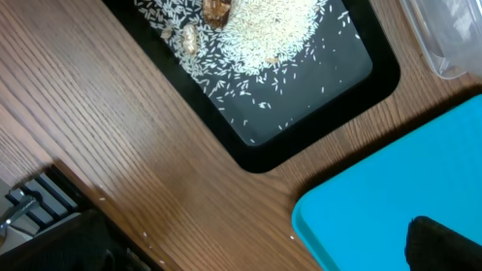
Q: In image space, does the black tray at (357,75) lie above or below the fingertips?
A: In the photo, the black tray at (357,75) is above the fingertips.
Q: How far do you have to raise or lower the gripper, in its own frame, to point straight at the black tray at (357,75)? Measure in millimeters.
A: You'd move 37 mm down.
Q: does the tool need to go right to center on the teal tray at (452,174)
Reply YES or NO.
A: YES.
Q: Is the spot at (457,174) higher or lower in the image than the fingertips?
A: In the image, the spot at (457,174) appears higher than the fingertips.
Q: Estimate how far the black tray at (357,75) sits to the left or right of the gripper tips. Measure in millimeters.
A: 107 mm to the right or so.
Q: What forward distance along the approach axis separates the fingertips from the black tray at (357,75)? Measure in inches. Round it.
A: About 10 in.
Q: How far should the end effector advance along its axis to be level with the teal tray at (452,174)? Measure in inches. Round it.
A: 10 in or so.
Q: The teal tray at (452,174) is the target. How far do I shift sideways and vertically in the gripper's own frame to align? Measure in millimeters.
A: The gripper should go 254 mm to the right and 176 mm down.
